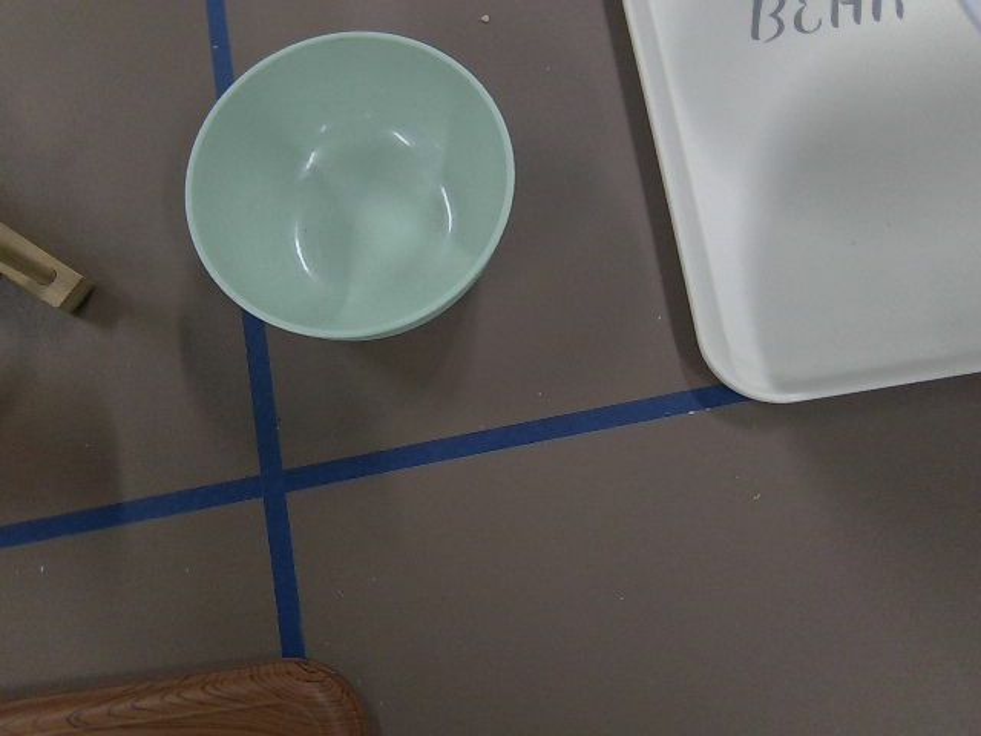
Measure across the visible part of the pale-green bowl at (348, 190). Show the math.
Actual size ≈ 13.4 cm
Opposite edges: (186, 185), (512, 185)
Apparent size = 512 − 186 = 326 px
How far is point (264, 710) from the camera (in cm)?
28.9
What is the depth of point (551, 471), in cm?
31.6
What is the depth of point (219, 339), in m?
0.337
